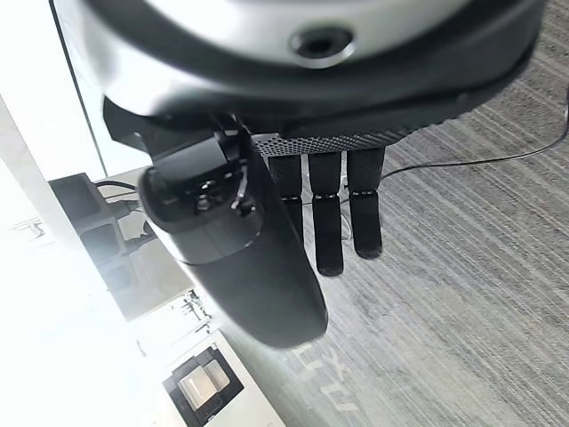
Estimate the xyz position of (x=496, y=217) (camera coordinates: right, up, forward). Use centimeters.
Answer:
(46.7, 1.4, 59.0)

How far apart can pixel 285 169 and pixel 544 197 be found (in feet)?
2.018

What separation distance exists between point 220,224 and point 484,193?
2.272ft

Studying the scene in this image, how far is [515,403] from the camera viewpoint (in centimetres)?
74.7

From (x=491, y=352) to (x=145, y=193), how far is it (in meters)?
0.971

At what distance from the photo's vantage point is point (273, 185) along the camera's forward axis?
8.2 cm

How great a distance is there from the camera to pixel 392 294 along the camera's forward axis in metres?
0.912

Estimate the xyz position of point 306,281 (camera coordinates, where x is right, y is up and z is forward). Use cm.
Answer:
(0.8, -1.9, 9.1)

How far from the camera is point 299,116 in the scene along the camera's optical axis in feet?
0.208

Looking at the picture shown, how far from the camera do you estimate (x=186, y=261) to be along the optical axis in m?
0.072

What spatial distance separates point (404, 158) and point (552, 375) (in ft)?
2.088

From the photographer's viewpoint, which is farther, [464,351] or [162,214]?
[464,351]

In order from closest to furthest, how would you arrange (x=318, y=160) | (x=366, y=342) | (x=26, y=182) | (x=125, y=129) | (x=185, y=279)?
1. (x=125, y=129)
2. (x=318, y=160)
3. (x=26, y=182)
4. (x=366, y=342)
5. (x=185, y=279)

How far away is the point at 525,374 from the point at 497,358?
6.7cm

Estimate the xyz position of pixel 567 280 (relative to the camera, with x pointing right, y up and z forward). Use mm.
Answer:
(581, -116, 543)

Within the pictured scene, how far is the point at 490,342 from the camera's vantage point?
72.7 centimetres

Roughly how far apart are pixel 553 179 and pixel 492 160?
0.104m

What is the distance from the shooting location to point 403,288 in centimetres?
86.6

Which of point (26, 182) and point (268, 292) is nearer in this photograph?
point (268, 292)

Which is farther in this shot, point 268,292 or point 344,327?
point 344,327

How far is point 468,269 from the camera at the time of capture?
68.7cm

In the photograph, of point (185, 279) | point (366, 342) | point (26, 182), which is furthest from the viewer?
point (185, 279)

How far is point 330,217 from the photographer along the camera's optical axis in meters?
0.178
